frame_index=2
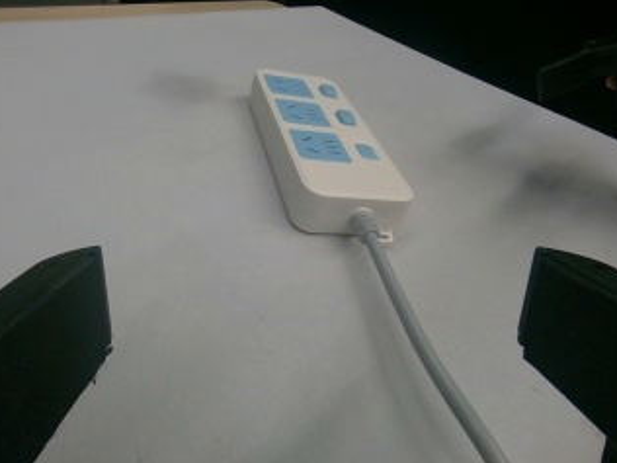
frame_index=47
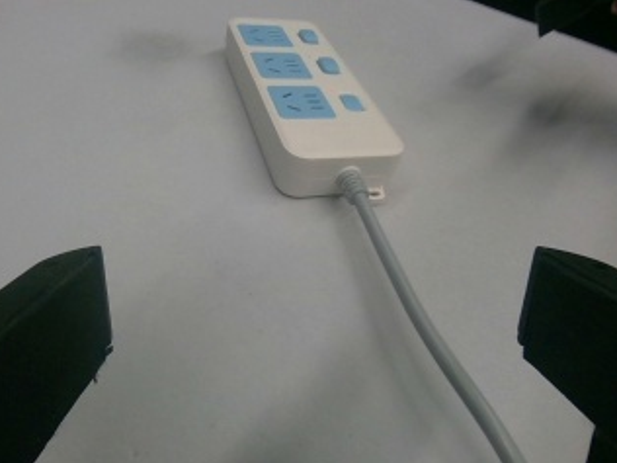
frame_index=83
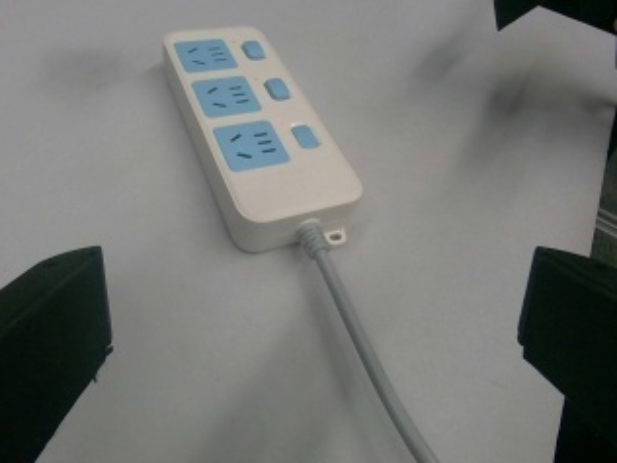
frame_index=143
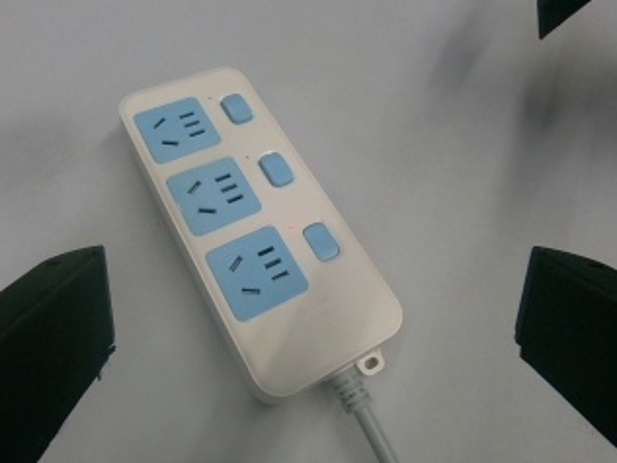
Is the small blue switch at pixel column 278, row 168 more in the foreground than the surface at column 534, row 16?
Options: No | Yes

Yes

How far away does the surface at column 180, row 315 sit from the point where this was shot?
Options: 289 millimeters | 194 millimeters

194 millimeters

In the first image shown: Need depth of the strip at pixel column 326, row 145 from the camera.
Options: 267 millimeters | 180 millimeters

267 millimeters

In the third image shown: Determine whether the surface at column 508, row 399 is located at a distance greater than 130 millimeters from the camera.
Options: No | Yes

Yes

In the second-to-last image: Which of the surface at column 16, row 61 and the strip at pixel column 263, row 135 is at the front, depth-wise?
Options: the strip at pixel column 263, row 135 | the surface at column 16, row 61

the strip at pixel column 263, row 135

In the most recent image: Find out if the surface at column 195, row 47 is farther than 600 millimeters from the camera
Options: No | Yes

No

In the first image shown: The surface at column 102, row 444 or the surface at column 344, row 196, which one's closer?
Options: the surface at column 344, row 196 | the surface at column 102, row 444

the surface at column 102, row 444

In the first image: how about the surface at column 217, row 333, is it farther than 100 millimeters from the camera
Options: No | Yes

Yes

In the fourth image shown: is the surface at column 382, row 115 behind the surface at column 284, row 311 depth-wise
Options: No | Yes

Yes

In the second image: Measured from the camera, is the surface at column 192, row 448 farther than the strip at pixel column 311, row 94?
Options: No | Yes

No

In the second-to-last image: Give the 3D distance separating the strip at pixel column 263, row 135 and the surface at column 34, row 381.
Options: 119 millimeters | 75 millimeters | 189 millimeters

189 millimeters

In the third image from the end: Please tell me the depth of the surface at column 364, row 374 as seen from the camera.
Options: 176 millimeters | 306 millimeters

176 millimeters

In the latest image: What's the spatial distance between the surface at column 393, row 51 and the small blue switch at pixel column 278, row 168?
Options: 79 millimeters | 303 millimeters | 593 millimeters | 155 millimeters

155 millimeters

